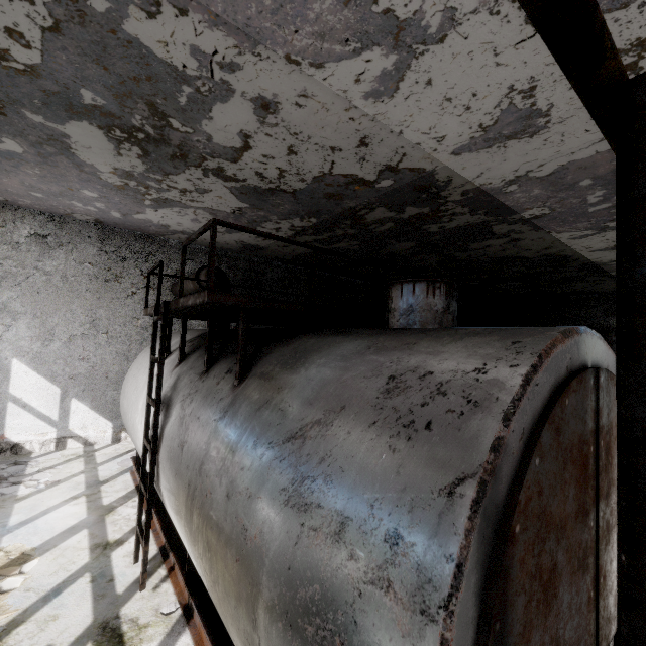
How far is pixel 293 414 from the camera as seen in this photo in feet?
8.05

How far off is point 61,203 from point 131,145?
4585mm

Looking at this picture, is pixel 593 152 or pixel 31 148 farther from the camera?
pixel 31 148

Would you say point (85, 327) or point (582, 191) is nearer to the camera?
point (582, 191)

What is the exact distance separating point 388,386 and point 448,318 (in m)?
1.32

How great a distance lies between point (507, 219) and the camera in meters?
8.24

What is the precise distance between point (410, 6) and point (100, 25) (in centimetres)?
335

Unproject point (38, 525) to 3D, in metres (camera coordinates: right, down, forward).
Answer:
(-5.11, 3.64, 5.81)

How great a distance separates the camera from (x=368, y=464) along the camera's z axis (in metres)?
1.73

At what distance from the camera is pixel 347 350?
9.27 feet

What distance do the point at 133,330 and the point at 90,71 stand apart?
806cm

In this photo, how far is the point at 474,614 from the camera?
1.27 meters

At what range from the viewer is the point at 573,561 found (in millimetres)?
1852

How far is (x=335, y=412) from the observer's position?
7.16 ft

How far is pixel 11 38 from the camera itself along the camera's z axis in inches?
149

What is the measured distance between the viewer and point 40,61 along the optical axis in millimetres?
4090

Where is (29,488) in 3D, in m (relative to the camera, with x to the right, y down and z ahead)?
(-6.46, 3.64, 7.12)

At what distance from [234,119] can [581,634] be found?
655 cm

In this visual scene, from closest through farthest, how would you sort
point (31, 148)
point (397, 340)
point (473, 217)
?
1. point (397, 340)
2. point (31, 148)
3. point (473, 217)

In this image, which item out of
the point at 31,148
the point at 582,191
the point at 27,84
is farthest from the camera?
the point at 582,191

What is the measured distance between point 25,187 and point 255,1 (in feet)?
26.1

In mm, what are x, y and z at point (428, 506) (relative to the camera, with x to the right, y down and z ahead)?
(459, 796, 1404)

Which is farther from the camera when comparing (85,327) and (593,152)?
(85,327)
